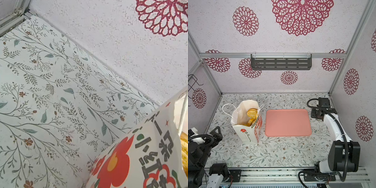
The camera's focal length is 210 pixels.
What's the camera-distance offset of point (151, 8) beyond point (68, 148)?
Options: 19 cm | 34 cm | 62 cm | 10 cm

19 cm

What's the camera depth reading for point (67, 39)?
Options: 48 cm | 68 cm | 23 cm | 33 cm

68 cm

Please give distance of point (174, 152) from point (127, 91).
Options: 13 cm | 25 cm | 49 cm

49 cm

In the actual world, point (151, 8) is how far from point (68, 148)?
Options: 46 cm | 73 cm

46 cm

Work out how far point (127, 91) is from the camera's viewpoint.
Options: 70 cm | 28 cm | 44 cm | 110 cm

70 cm

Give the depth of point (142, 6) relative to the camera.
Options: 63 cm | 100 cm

63 cm

